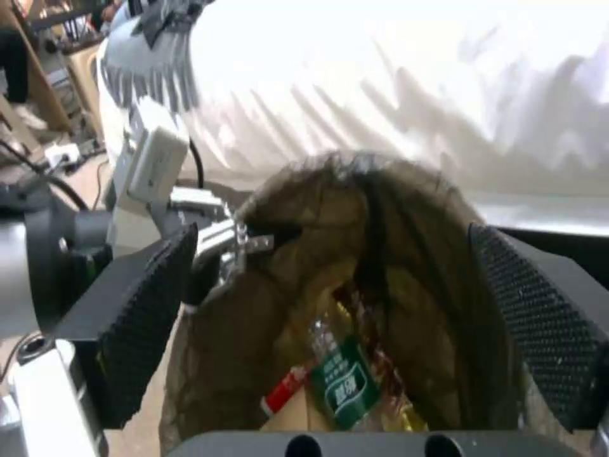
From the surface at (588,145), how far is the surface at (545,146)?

3.6 cm

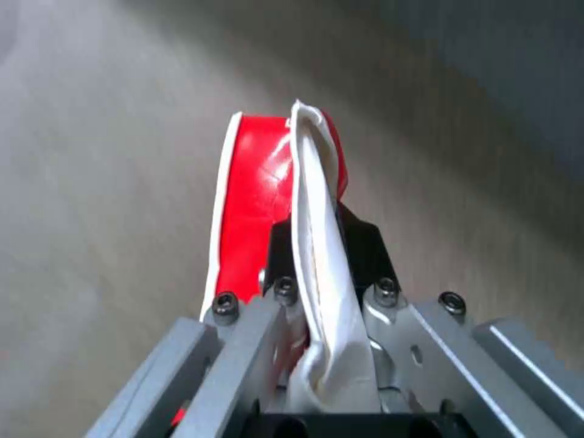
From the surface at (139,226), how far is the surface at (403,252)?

33.7 cm

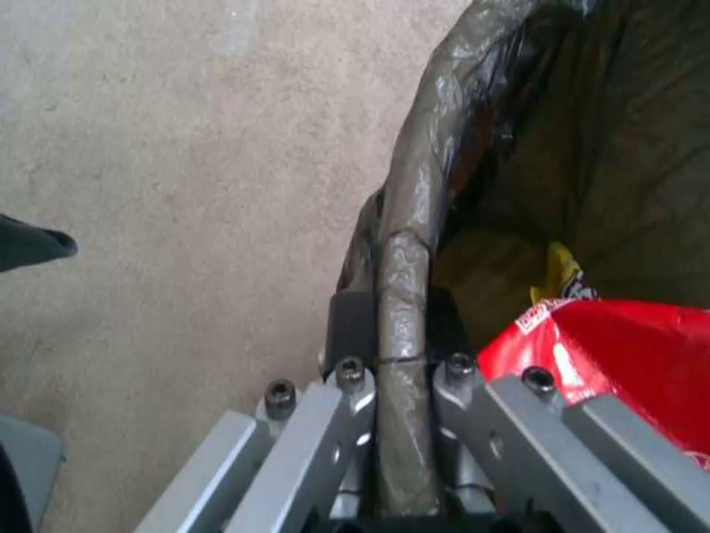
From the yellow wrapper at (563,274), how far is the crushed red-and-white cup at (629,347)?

8.2 cm

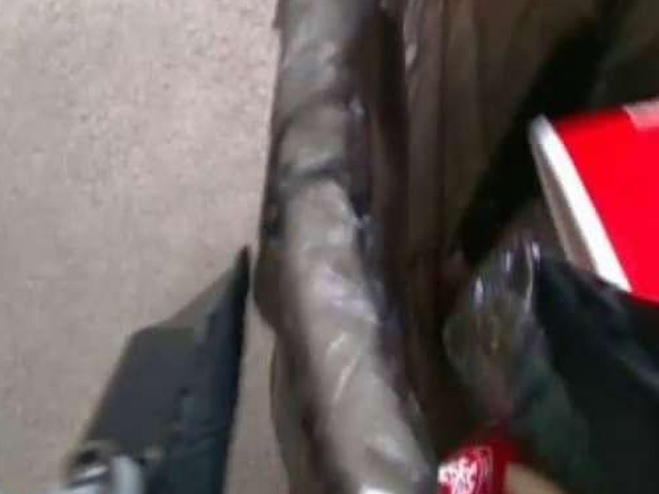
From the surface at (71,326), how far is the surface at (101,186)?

7.1 cm

